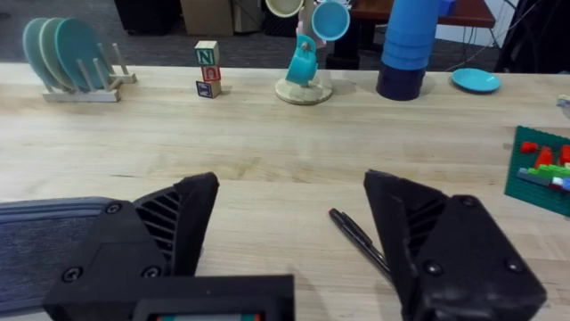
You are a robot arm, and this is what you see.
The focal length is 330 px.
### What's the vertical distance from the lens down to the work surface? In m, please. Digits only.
0.285

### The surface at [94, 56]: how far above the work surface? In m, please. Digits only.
0.058

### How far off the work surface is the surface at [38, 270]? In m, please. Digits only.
0.047

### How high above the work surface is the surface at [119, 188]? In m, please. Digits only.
0.000

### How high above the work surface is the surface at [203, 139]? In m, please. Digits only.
0.000

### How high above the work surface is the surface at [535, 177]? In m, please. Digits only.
0.015

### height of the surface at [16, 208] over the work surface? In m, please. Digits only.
0.094

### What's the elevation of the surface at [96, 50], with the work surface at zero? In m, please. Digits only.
0.065

